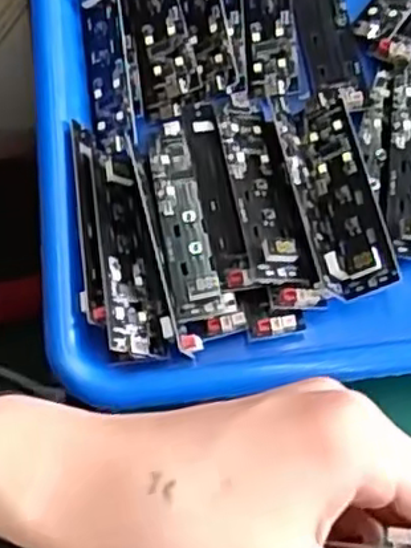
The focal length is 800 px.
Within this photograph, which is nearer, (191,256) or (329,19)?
(191,256)

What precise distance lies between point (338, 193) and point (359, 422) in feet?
0.44

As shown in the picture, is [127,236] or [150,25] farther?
[150,25]

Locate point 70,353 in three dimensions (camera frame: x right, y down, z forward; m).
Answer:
(-0.051, 0.030, 0.302)

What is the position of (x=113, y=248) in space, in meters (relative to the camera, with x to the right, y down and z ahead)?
(-0.037, -0.010, 0.323)

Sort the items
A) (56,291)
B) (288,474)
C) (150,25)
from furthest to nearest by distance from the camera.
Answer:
(150,25) → (56,291) → (288,474)

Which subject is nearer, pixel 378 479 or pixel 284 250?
pixel 378 479

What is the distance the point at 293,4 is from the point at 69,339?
193 millimetres

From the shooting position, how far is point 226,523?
0.21 metres

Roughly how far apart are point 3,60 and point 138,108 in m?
0.26

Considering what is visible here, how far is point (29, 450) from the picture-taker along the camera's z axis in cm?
22.9

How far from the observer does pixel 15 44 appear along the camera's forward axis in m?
0.59

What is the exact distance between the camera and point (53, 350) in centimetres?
30.0

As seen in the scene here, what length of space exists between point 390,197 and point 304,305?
6.4 centimetres

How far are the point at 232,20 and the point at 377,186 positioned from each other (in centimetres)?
10.7

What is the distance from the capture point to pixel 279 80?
365 mm

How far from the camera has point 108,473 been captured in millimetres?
219

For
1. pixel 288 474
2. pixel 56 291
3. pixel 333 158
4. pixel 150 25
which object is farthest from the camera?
pixel 150 25

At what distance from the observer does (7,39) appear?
0.59m

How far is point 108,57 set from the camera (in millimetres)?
365

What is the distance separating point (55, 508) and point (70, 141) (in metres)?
0.17

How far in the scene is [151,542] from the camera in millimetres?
211

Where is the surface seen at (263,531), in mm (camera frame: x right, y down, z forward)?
(15, 67, 208)
